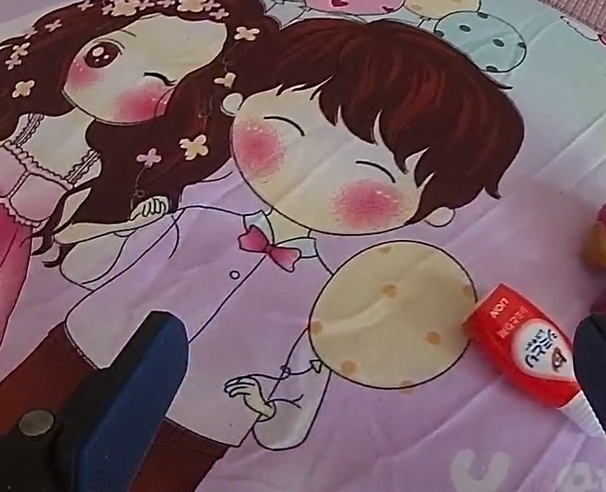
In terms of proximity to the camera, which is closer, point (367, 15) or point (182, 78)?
point (182, 78)

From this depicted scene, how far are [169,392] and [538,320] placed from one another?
5.19 inches

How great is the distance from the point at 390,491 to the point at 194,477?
2.63 inches

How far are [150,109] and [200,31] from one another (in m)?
0.06

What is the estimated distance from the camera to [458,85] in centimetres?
24.6

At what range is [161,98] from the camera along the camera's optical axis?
0.767 feet

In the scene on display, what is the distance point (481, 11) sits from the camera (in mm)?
286

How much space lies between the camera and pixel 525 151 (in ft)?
0.75

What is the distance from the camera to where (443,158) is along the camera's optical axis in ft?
0.73

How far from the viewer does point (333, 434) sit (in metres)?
0.17

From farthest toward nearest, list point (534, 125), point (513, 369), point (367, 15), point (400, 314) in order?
point (367, 15)
point (534, 125)
point (400, 314)
point (513, 369)

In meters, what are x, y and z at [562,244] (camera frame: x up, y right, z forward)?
(-0.002, 0.115, 0.204)

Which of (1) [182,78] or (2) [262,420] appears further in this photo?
(1) [182,78]

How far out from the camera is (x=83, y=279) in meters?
0.19

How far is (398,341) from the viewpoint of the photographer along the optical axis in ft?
0.62

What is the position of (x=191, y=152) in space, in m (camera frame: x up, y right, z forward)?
(0.041, -0.051, 0.223)

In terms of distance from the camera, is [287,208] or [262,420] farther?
[287,208]

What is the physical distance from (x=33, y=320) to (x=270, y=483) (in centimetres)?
10.9

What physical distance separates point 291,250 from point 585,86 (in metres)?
0.20

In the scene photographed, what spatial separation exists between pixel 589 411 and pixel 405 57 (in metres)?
0.20

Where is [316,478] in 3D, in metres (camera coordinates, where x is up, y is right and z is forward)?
(-0.080, 0.002, 0.162)

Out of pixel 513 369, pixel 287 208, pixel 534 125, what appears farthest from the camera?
pixel 534 125

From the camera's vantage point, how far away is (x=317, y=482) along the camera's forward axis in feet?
0.53
